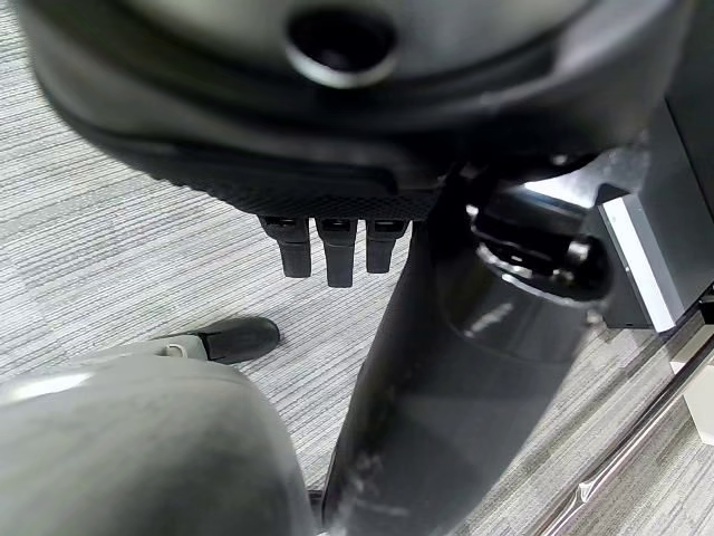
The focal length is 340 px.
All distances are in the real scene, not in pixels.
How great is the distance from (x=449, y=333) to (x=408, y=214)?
1.38 inches

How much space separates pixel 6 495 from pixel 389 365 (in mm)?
122

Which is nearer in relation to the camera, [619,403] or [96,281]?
[96,281]

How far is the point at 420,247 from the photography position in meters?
0.068

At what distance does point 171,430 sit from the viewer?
0.139 meters

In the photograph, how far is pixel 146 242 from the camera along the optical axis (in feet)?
1.720

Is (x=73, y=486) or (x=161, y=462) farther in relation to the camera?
(x=161, y=462)

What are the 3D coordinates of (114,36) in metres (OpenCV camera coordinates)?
(-0.033, -0.031, 0.043)

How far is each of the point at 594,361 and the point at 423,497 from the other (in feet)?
3.080

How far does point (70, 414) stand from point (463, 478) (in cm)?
14.9

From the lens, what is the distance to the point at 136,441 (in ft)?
0.419

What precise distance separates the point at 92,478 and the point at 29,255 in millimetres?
543

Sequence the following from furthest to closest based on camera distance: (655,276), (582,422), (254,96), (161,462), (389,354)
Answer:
(582,422) > (655,276) > (161,462) > (389,354) > (254,96)

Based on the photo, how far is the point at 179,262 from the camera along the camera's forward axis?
53.8cm

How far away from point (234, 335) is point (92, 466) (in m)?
0.429

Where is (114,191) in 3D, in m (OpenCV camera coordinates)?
(-0.386, -0.136, 0.512)

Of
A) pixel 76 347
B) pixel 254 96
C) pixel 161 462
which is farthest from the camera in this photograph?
pixel 76 347

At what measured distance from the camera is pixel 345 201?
78 mm

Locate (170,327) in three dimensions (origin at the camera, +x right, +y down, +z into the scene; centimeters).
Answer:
(-31.4, 7.0, 53.2)

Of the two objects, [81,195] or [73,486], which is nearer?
[73,486]

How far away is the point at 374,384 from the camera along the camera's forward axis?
7.6 centimetres

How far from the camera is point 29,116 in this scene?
47.9 centimetres

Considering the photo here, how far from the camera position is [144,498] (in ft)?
0.365
